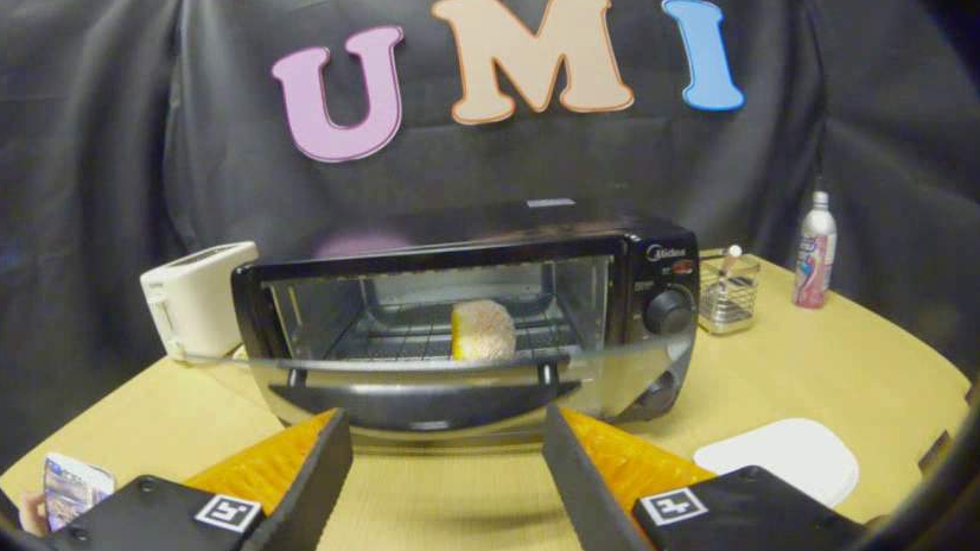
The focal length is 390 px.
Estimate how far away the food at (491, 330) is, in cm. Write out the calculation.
Physical size: about 4.7 cm
Edge pixels: (451, 330), (514, 330)
Apparent size = 514 - 451 = 63 px
Depth = focal length * physical size / apparent size = 390 * 4.7 / 63 = 29.1 cm
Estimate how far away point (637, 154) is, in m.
0.66
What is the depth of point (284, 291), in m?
0.29
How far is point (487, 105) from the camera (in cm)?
66.0
